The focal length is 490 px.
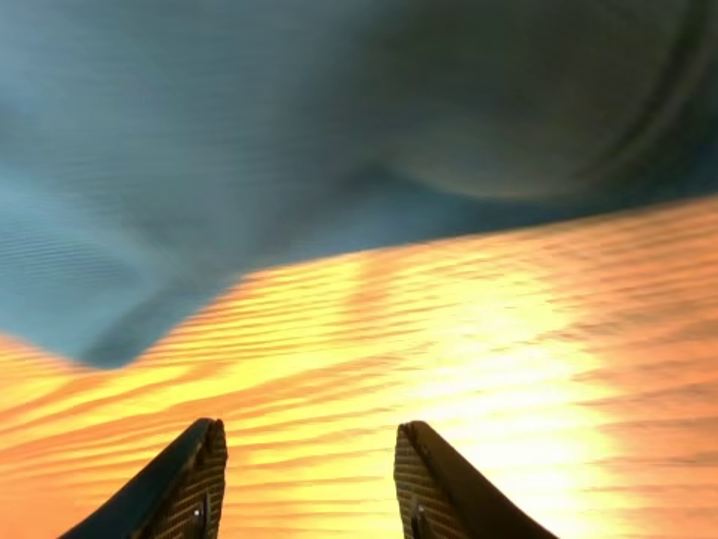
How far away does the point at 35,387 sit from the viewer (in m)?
0.218

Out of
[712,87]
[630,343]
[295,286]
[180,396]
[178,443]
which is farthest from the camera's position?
[180,396]

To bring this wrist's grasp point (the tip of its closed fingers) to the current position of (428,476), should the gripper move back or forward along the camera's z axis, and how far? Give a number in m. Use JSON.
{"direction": "back", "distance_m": 0.017}

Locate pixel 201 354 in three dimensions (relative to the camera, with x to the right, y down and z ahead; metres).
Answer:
(-0.059, 0.031, 0.175)

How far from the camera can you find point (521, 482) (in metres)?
0.157

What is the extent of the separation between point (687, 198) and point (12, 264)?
0.745 feet

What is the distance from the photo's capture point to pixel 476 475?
7.1 cm

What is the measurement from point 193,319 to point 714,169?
5.98 inches

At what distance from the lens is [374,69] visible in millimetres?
118

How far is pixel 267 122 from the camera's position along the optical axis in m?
0.131

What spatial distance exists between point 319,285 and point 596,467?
96 millimetres

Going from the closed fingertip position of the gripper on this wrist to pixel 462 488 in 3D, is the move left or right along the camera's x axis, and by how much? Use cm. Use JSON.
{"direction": "right", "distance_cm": 2.4}

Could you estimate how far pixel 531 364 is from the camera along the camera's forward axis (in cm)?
14.0

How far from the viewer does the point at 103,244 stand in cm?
16.7

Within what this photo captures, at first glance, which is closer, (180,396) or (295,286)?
(295,286)

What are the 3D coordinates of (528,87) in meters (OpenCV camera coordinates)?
(0.037, -0.040, 0.111)

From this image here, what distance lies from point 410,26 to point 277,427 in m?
0.140

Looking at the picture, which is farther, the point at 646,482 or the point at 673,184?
the point at 646,482

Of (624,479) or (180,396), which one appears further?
(180,396)

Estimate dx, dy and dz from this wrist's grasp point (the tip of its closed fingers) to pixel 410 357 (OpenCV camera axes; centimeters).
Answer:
(2.5, -0.8, 5.6)

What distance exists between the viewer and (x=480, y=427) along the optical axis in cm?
15.3

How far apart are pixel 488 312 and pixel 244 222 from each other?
75mm

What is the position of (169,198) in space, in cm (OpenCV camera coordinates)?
(-6.1, -2.3, 15.1)

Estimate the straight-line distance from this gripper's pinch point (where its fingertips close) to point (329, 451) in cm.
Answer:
8.8

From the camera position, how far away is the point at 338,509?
187mm

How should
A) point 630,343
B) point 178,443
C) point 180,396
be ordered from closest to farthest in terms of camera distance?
point 178,443, point 630,343, point 180,396

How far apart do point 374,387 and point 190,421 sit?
0.085 meters
